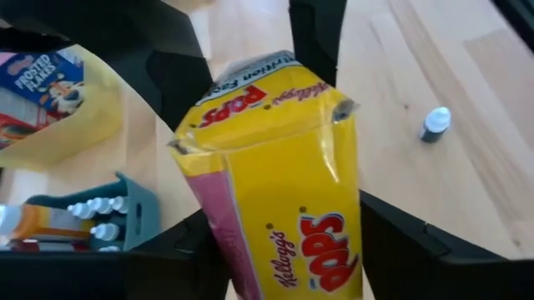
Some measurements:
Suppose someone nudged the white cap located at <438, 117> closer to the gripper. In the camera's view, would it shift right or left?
left
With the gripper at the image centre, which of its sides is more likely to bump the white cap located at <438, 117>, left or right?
right
